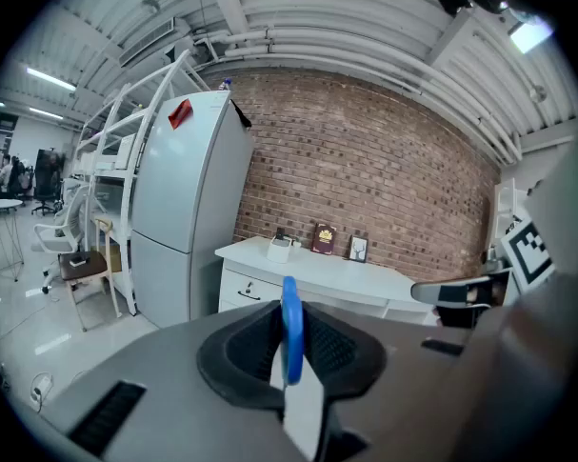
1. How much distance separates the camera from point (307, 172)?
1.131 metres
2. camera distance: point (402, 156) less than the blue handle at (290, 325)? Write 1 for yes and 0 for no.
0
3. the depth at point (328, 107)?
1.060 metres
